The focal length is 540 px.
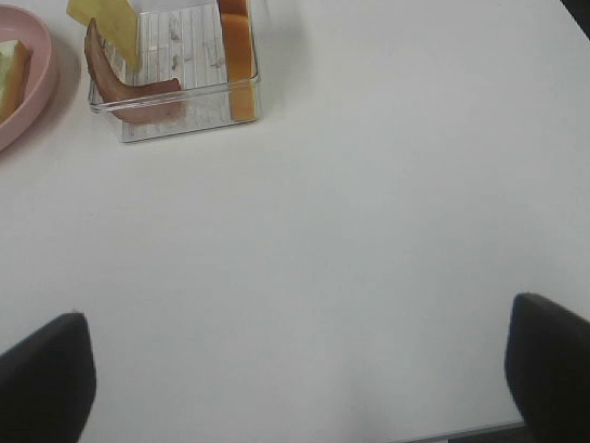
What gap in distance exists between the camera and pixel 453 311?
1.132ft

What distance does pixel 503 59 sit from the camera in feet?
1.51

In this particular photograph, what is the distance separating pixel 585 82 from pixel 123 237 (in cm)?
38.2

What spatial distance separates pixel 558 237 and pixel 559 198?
3.2 cm

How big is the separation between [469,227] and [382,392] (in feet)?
0.42

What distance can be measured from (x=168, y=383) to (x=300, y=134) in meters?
0.21

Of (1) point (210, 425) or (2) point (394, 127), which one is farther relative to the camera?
(2) point (394, 127)

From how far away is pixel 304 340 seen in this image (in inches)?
13.52

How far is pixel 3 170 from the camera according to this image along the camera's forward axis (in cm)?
44.6

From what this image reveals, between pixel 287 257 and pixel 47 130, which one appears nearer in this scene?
pixel 287 257

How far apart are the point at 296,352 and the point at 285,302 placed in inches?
1.34

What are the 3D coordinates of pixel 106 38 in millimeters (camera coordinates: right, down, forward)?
(-159, -155, 453)

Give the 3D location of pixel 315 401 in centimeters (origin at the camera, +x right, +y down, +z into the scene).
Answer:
(1.2, 10.5, 32.3)

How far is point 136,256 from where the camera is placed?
389mm

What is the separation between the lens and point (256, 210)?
401 millimetres

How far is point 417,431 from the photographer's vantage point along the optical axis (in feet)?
1.02

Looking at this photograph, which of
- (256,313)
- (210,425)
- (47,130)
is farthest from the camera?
(47,130)

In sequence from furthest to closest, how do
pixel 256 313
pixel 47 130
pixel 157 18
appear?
pixel 157 18, pixel 47 130, pixel 256 313

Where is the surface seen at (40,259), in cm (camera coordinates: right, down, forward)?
(-18.4, 2.7, 39.5)

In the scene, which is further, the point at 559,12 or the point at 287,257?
the point at 559,12

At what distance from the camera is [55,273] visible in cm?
38.7

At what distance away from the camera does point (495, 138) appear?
41.6cm

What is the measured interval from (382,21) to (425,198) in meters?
0.20
